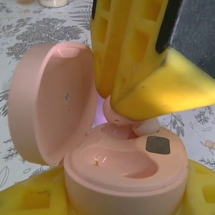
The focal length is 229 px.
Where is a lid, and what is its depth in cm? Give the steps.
Position in the image: (43, 105)
Opposite edges: (43, 164), (60, 43)
Size in the image = sqrt((60 - 43)^2 + (164 - 43)^2) = 122 px
Actual size ≈ 3.6 cm
Distance = focal length * actual size / size in the image = 229 * 3.6 / 122 = 6.8 cm
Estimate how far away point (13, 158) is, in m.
0.220
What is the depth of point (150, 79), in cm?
6.5
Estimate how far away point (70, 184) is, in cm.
6.4
